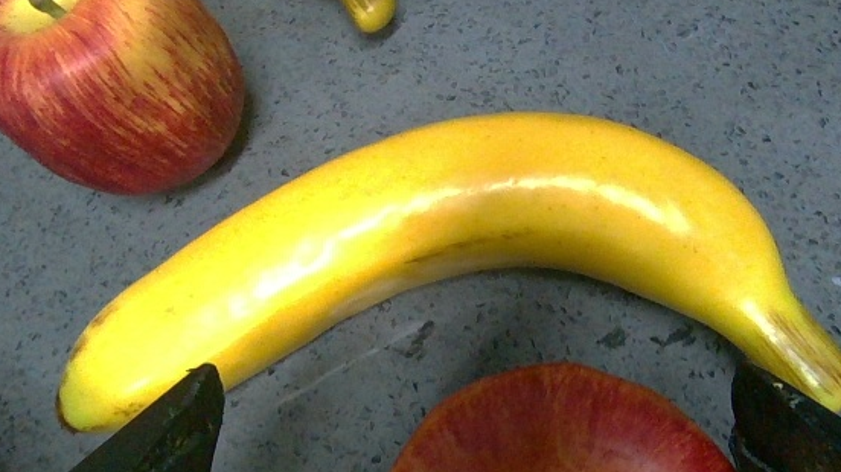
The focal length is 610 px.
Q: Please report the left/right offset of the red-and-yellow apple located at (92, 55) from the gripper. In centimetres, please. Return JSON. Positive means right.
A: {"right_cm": -8.8}
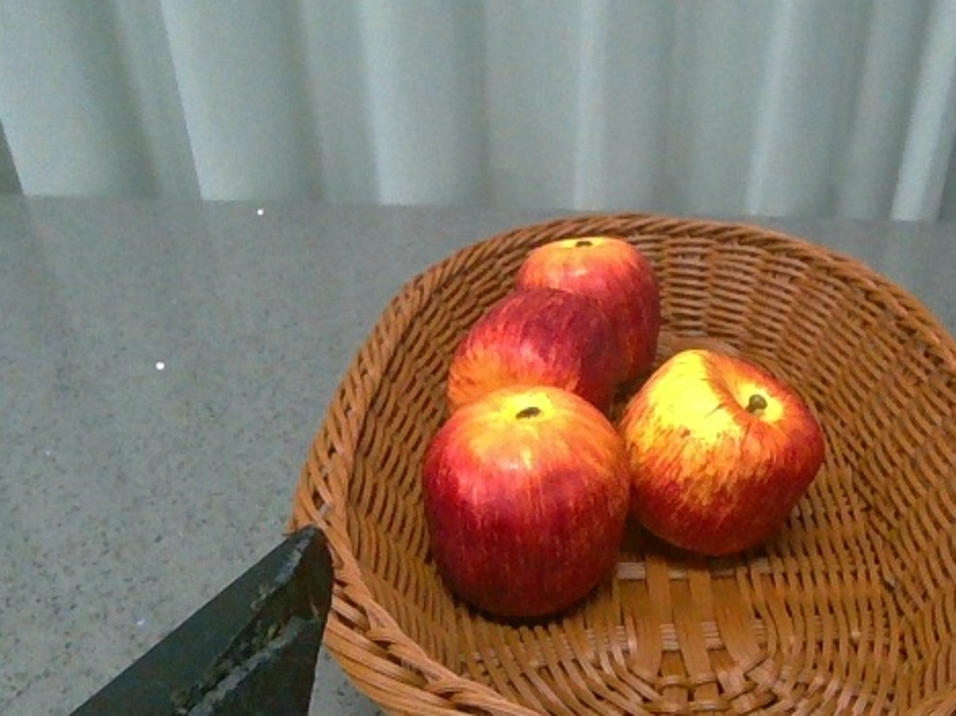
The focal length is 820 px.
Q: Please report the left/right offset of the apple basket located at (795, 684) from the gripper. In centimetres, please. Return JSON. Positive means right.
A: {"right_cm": 5.4}
